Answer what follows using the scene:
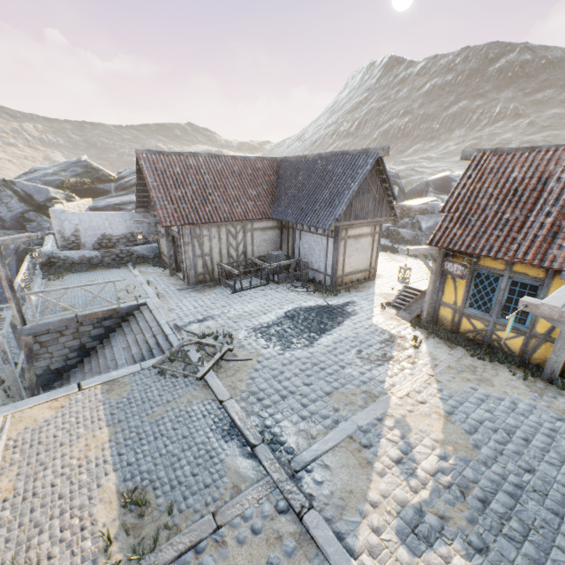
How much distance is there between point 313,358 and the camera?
8.15 meters

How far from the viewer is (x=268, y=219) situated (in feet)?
48.3

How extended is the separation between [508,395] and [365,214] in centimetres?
859

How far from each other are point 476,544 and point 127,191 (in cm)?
3218

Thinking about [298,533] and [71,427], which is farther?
[71,427]

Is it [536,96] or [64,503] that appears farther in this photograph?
[536,96]

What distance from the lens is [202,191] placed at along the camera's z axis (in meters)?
13.5

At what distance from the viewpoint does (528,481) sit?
489 cm

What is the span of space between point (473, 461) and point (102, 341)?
40.6 feet

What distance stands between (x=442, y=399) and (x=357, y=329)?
349 cm

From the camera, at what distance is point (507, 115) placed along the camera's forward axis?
70250 millimetres

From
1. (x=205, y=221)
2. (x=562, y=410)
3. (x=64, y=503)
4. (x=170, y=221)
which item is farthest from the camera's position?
(x=205, y=221)

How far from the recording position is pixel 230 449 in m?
5.43

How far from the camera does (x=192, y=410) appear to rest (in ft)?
20.8

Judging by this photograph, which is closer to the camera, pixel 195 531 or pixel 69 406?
pixel 195 531

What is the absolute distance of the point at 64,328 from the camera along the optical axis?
10.4 metres

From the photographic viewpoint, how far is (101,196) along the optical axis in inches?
1091

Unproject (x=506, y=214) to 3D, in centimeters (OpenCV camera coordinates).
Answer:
(638, -195, 805)

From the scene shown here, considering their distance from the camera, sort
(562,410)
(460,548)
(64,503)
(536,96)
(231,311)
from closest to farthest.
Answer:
(460,548)
(64,503)
(562,410)
(231,311)
(536,96)

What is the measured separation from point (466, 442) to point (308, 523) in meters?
3.57

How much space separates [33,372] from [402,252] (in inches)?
531

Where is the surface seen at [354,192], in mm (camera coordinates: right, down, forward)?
(2923, -3676, 11477)

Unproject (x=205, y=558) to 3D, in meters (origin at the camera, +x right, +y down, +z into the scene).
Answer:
(-1.05, 3.77, 3.86)
